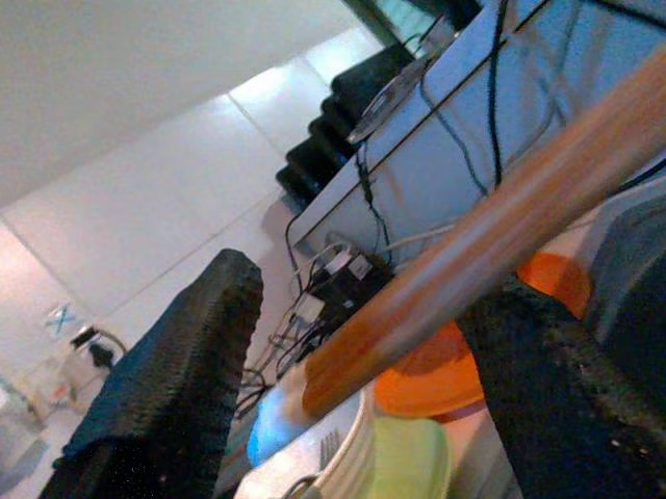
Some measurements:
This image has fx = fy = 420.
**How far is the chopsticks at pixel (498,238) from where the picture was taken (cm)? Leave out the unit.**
6.5

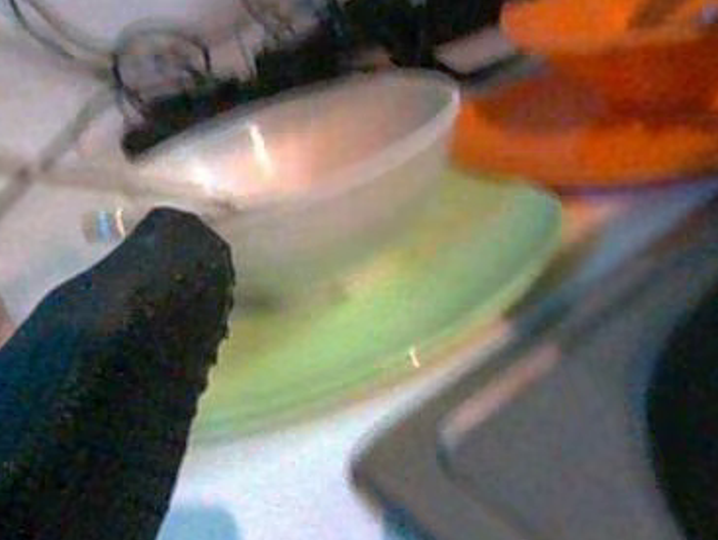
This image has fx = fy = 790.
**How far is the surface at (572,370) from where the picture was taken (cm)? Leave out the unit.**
25.5

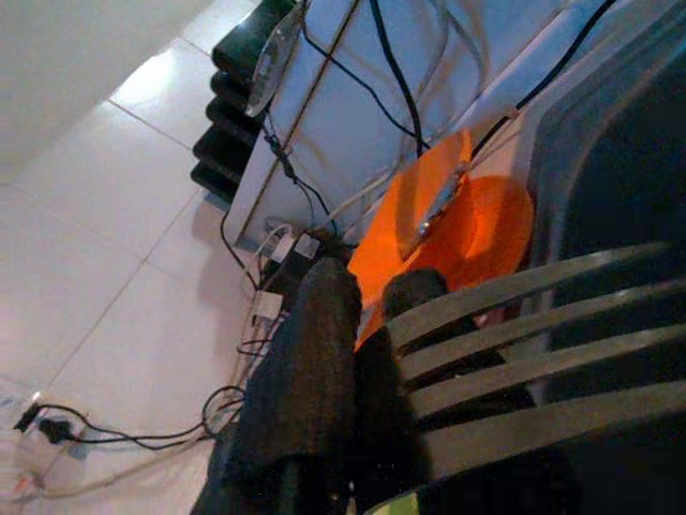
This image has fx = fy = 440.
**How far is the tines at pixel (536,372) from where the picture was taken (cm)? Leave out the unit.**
6.6

